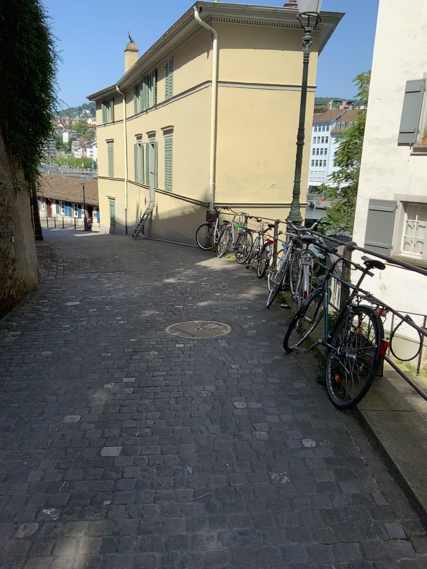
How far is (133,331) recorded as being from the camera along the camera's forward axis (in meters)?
4.93

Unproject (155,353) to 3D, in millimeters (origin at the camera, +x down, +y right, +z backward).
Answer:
(632, -526, -4254)

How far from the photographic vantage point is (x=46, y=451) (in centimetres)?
265

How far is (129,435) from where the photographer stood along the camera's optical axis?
9.23ft

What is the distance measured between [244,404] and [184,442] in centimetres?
62

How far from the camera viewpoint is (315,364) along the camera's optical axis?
3.97 m

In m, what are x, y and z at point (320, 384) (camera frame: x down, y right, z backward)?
(0.76, 0.79, -3.54)

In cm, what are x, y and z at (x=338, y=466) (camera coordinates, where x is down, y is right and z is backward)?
(96, 64, -247)

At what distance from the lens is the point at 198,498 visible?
2240mm

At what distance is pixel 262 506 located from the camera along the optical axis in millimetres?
2170

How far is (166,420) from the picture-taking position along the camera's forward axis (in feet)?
9.86

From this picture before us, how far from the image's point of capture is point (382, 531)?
6.56 ft

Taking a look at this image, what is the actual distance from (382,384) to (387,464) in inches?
38.2

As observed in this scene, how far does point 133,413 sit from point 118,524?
1051 mm

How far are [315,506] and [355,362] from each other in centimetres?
116

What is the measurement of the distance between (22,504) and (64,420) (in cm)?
82

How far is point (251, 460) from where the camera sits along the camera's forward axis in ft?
8.37
